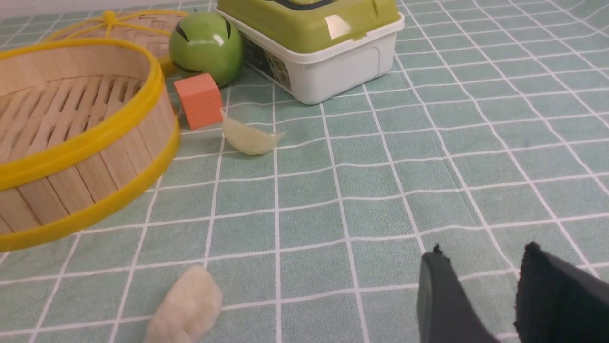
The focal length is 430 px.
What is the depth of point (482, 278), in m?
0.259
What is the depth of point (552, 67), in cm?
45.2
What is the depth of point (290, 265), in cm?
27.8
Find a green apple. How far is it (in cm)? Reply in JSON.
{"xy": [206, 49], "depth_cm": 41.3}
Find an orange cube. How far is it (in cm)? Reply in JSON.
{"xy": [197, 89], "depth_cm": 39.1}
